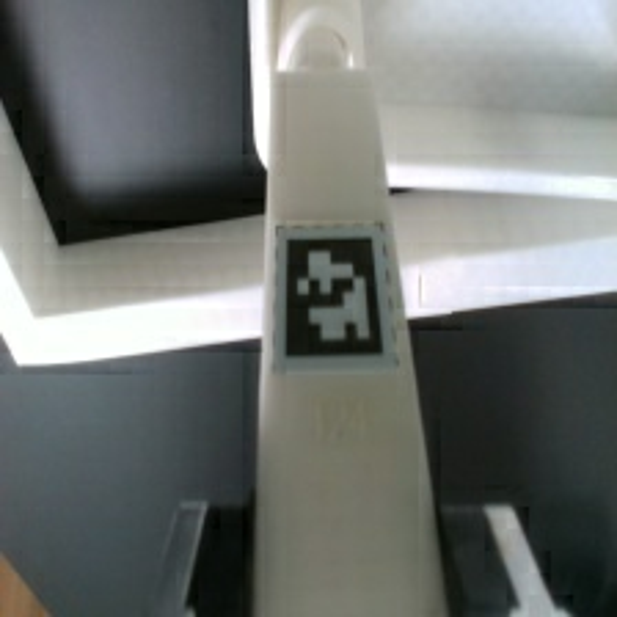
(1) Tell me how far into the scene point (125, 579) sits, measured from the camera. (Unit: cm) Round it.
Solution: Roughly 40 centimetres from the viewpoint.
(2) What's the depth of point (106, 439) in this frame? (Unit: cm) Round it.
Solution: Looks like 31 centimetres.
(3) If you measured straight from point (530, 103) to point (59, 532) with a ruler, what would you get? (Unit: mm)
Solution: About 383 millimetres apart.
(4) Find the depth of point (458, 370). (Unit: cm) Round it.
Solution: The depth is 27 centimetres.
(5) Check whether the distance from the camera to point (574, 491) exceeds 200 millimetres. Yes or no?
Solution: Yes
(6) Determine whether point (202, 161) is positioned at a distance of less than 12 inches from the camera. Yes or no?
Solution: Yes
